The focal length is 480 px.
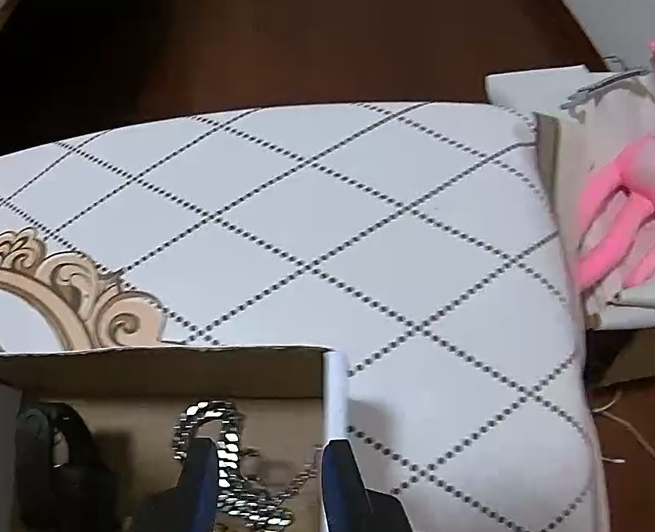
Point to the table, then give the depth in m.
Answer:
[430, 269], 0.238 m

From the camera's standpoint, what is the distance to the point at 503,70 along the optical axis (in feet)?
3.015

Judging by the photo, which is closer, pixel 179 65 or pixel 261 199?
pixel 261 199

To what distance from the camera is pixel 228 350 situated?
15.5cm

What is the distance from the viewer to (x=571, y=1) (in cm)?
87.9

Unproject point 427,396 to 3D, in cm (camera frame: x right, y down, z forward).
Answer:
(4.6, 5.7, 21.0)

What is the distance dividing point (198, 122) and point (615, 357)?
0.513 metres

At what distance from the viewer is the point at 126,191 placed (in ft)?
0.895

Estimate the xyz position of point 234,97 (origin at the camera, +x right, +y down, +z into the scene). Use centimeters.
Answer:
(-17.6, -34.1, 91.8)

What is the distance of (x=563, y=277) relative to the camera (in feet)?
0.786

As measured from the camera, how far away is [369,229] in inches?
9.85

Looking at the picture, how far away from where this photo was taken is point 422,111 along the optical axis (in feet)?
0.937

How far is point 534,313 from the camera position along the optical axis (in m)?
0.224

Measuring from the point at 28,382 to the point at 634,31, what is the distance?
3.245ft

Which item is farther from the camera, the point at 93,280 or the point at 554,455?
the point at 93,280

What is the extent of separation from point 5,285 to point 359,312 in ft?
0.699

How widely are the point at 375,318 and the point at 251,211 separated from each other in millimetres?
89

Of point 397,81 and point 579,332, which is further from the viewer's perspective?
point 397,81
